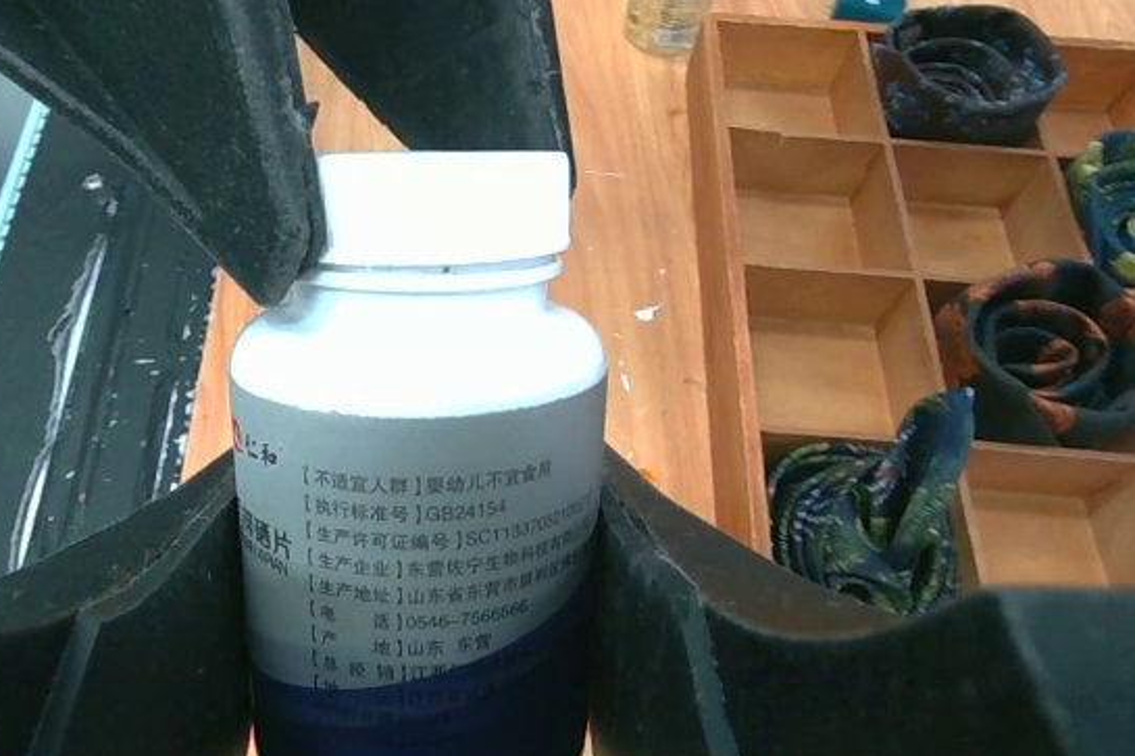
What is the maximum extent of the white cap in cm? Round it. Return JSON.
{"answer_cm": 3}
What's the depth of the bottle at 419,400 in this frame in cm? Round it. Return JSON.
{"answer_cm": 9}
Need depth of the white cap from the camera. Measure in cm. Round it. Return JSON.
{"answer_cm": 9}
